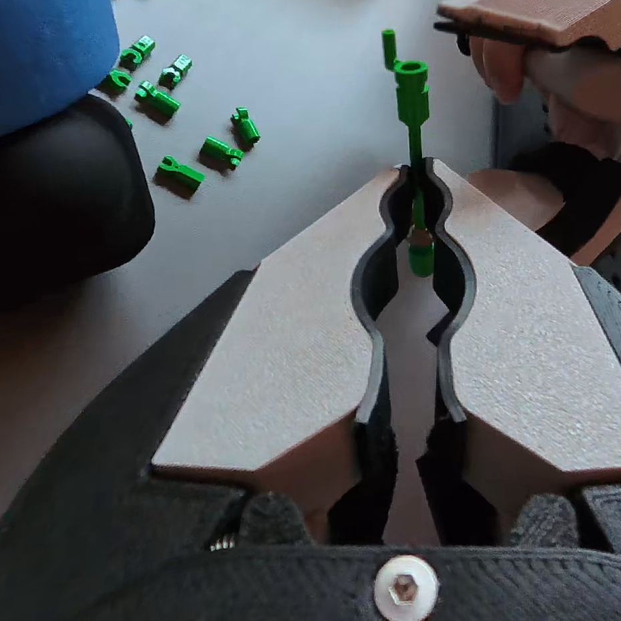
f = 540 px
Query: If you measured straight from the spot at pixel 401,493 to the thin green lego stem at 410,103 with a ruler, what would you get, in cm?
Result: It's about 12.4 cm.
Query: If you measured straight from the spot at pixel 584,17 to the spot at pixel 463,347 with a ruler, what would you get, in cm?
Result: It's about 8.0 cm.
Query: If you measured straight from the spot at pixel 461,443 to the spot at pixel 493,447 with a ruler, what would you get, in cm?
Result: It's about 0.5 cm.
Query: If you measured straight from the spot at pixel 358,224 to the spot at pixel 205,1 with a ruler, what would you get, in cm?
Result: It's about 17.5 cm.
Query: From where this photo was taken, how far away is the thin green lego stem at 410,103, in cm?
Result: 11.8 cm from the camera.
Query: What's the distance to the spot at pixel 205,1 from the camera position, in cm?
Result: 22.6 cm or so.
